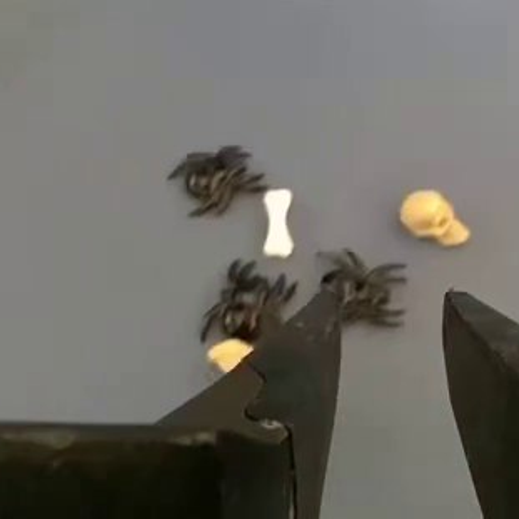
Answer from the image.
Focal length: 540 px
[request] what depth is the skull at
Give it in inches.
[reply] Estimated at 7.3 inches.
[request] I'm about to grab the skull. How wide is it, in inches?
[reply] Roughly 0.6 inches.
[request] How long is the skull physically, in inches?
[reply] That's around 1.1 inches.
